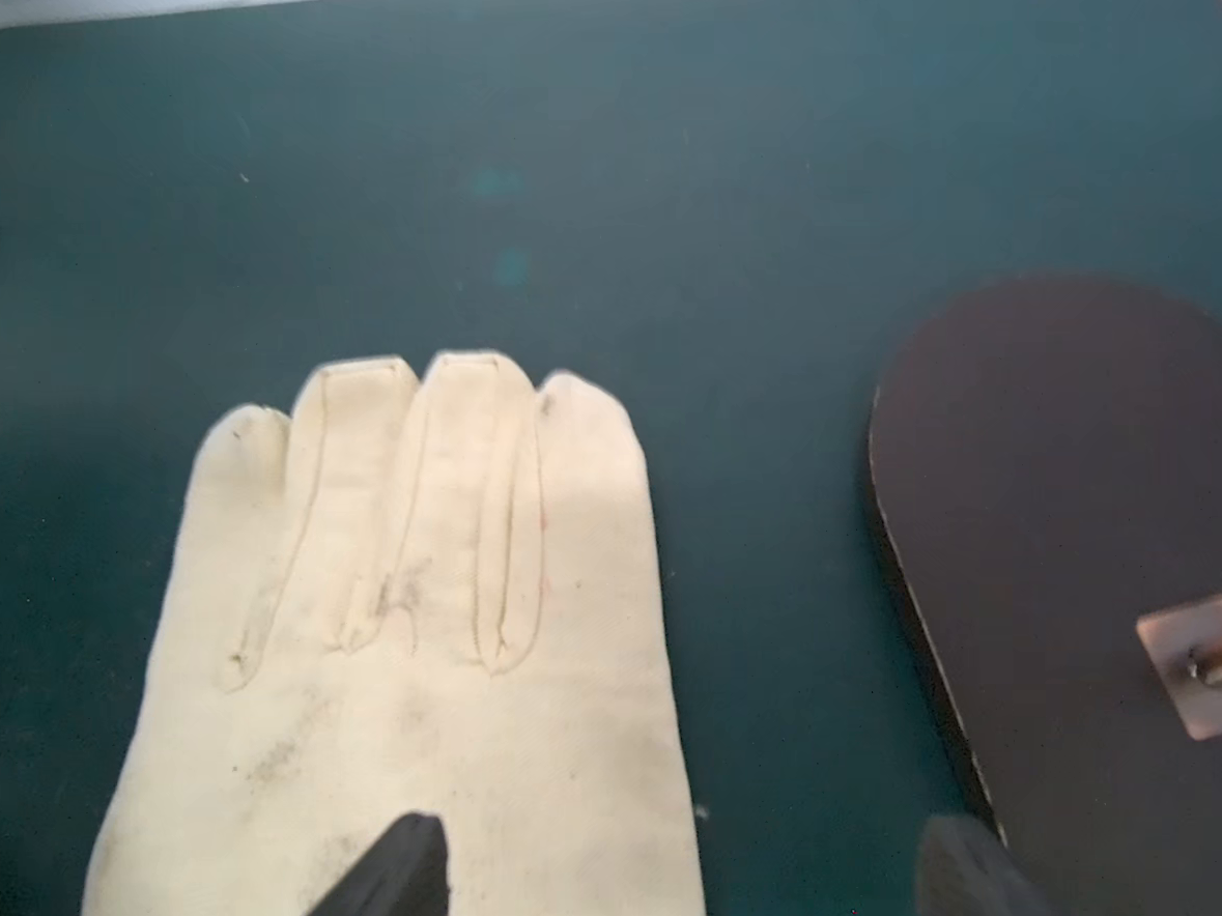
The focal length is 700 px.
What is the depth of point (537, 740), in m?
0.175
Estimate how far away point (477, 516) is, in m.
0.199
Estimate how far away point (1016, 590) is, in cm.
18.1
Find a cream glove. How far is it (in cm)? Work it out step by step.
Pixel: (428, 606)
Endpoints: (137, 724), (677, 724)
Size in the image = 677 - 137 = 540 px
Actual size ~ 14.2 cm
Distance from the camera = focal length * actual size / size in the image = 700 * 14.2 / 540 = 18.4 cm
